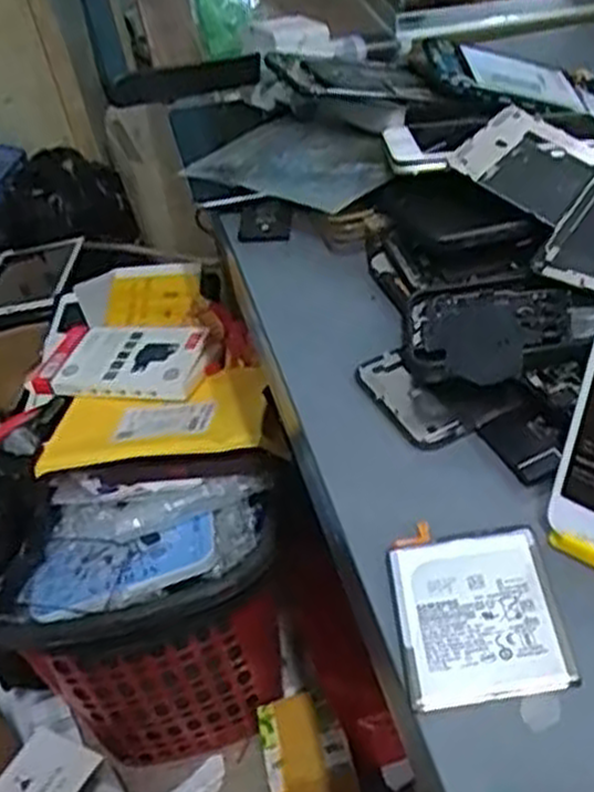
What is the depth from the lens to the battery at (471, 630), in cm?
33.7
